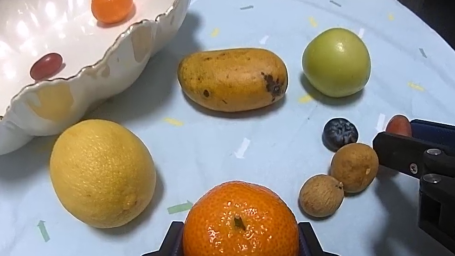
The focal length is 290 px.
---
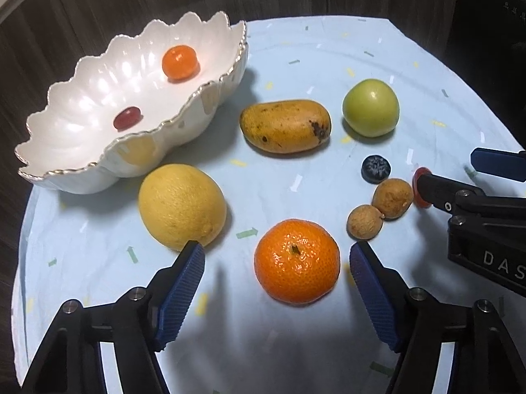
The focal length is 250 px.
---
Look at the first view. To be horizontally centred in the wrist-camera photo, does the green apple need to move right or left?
Left
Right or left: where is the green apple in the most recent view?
Right
